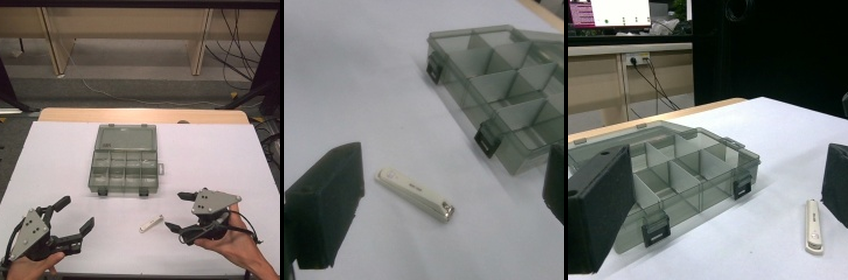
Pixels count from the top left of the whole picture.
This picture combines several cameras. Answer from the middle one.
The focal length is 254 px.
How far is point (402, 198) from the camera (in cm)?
20.7
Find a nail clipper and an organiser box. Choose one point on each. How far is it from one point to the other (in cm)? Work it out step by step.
Nail clipper: at (415, 194), depth ~ 19.7 cm
Organiser box: at (535, 95), depth ~ 26.1 cm
Gap in the image plane ~ 15.0 cm
Depth gap = 26.1 - 19.7 = 6.4 cm
Total distance = sqrt(gap in the image plane**2 + depth gap**2) = sqrt(15.0**2 + 6.4**2) = 16.3 cm
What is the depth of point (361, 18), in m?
0.39
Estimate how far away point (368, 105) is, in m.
0.27
